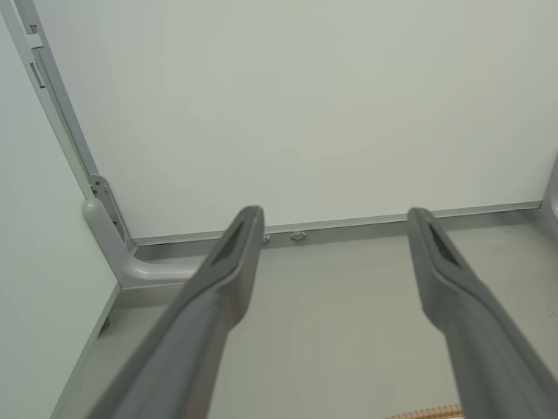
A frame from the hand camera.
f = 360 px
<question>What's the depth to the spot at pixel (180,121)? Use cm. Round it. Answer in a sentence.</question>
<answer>From the viewpoint of this photo, the spot at pixel (180,121) is 63 centimeters away.</answer>
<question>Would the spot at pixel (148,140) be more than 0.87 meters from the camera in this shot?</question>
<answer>no</answer>
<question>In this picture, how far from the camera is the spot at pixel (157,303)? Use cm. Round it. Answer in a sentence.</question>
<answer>The depth of the spot at pixel (157,303) is 73 centimeters.</answer>
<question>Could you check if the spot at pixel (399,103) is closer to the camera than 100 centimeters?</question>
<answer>yes</answer>
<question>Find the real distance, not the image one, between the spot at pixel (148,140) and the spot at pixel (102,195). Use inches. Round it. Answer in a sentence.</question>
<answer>The real-world distance between the spot at pixel (148,140) and the spot at pixel (102,195) is approximately 6 inches.</answer>
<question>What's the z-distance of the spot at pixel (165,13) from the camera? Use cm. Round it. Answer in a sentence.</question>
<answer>The distance from the camera to the spot at pixel (165,13) is 54 centimeters.</answer>
